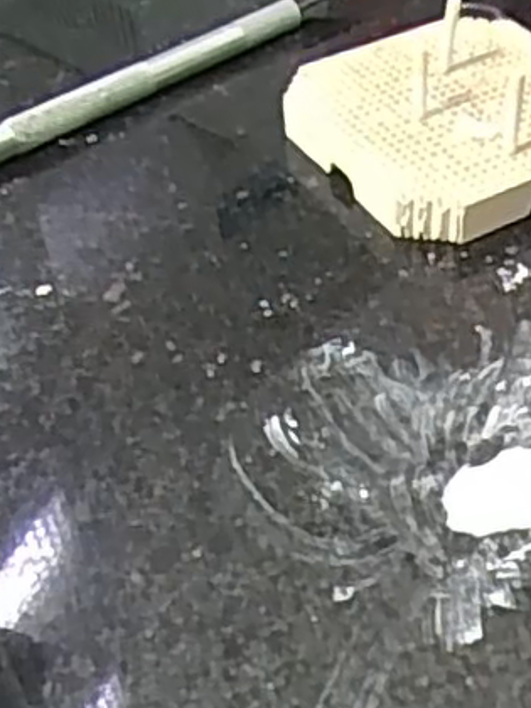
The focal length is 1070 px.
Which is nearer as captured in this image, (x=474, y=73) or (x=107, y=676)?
(x=107, y=676)

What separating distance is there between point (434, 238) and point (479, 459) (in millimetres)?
58

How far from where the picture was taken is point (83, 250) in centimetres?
22.7

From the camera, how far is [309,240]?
0.739 ft

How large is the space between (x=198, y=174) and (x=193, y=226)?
0.061 ft

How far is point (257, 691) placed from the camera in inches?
6.03

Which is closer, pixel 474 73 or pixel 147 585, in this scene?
pixel 147 585

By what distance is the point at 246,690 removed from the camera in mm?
153

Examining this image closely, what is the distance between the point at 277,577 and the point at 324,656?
1.6cm

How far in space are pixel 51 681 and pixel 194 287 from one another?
0.088m

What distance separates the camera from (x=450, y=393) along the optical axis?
19.2 centimetres

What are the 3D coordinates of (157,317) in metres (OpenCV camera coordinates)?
(-0.021, -0.007, 0.210)

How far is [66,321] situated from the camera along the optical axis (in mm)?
210

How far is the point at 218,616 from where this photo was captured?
16.2cm

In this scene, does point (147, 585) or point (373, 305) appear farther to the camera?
point (373, 305)

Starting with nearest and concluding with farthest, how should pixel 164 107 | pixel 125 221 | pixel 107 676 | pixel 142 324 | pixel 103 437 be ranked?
pixel 107 676 → pixel 103 437 → pixel 142 324 → pixel 125 221 → pixel 164 107

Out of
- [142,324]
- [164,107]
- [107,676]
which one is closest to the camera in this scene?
[107,676]

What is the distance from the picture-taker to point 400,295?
8.35 inches

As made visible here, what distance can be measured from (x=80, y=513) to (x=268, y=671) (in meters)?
0.043

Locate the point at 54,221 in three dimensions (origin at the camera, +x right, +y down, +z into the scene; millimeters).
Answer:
(-46, -29, 234)

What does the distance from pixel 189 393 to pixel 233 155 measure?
7.6 centimetres

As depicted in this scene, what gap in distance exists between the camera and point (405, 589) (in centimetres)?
16.4

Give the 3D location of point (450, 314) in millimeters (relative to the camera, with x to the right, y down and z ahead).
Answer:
(36, -8, 208)
